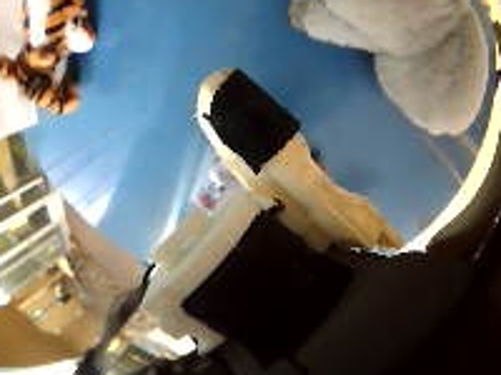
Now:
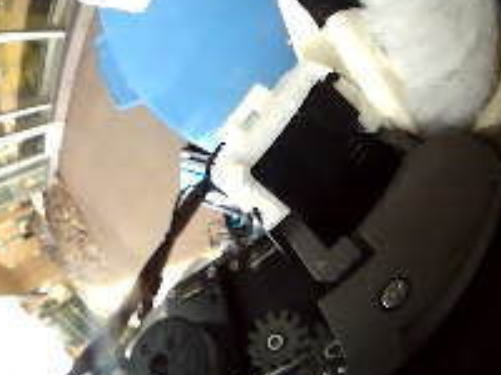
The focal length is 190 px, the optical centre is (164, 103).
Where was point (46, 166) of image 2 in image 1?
[58, 234]
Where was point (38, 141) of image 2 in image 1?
[42, 212]
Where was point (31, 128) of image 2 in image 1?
[36, 201]
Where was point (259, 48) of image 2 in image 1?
[137, 179]
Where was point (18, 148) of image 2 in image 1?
[29, 222]
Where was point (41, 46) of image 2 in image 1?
hidden
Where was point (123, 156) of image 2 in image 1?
hidden
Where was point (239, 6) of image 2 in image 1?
[100, 129]
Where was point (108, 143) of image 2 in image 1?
hidden
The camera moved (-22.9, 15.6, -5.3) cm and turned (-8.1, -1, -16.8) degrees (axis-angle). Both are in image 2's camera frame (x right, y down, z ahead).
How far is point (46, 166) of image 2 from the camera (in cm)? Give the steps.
Match in image 1: (58, 234)
Lens distortion: too large to triangulate
Depth ≈ 326.9 cm
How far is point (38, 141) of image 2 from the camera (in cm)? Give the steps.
Match in image 1: (42, 212)
Lens distortion: too large to triangulate
Depth ≈ 270.7 cm
